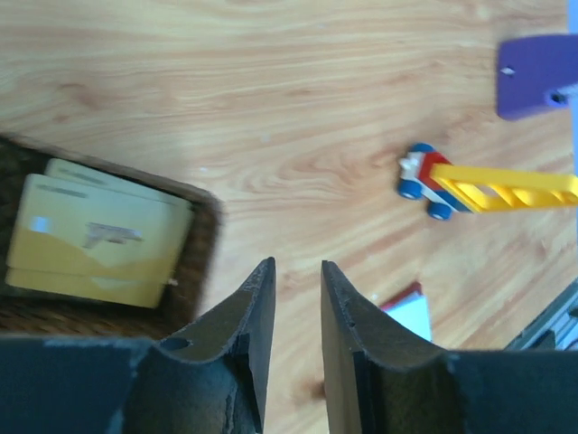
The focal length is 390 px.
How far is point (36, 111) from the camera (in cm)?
24.5
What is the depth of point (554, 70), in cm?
51.3
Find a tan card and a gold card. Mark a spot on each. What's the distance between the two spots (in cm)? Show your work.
Tan card: at (133, 293), depth: about 25.5 cm
Gold card: at (93, 231), depth: about 23.8 cm
Gap in the image plane: about 4.5 cm
Depth gap = 25.5 - 23.8 = 1.7 cm
Distance = sqrt(gap in the image plane^2 + depth gap^2) = sqrt(4.5^2 + 1.7^2) = 4.8 cm
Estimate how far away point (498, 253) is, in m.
0.602
